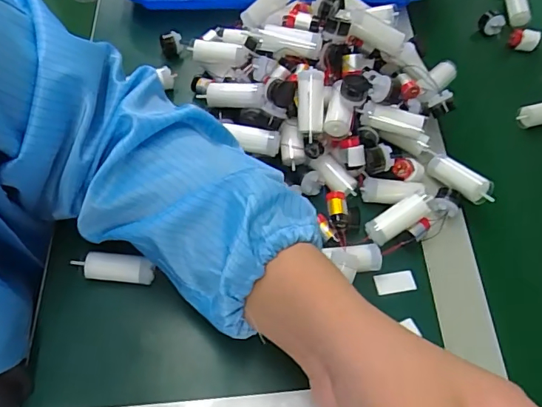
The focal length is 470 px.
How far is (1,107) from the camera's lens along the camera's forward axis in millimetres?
239

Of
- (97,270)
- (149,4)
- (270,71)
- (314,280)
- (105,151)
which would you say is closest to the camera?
(314,280)

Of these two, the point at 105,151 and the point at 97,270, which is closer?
the point at 105,151

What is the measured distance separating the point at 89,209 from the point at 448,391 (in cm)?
23.0

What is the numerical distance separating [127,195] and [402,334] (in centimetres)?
17.9

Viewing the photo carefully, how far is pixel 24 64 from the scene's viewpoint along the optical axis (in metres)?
0.248

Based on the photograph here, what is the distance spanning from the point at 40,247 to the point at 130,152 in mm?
128

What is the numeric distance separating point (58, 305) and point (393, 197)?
271 millimetres

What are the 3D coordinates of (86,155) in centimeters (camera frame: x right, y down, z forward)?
(-11.6, -3.0, 28.9)

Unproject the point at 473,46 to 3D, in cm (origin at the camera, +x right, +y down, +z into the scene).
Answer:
(23.2, -17.9, 55.1)

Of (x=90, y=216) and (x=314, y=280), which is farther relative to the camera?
(x=90, y=216)

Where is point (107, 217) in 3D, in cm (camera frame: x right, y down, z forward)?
(-10.6, 0.9, 29.9)

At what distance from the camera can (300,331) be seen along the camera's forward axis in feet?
0.827

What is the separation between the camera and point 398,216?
369 millimetres

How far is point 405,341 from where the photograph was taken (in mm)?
230

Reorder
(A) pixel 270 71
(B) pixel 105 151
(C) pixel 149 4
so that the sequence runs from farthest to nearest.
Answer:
(C) pixel 149 4, (A) pixel 270 71, (B) pixel 105 151

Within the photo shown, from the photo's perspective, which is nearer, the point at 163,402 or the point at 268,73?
the point at 163,402

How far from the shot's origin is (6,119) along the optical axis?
244mm

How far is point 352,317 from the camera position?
0.789ft

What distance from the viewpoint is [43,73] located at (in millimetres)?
254

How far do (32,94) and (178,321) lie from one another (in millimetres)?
179

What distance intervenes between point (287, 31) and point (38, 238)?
258 millimetres

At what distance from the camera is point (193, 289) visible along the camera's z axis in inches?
11.85
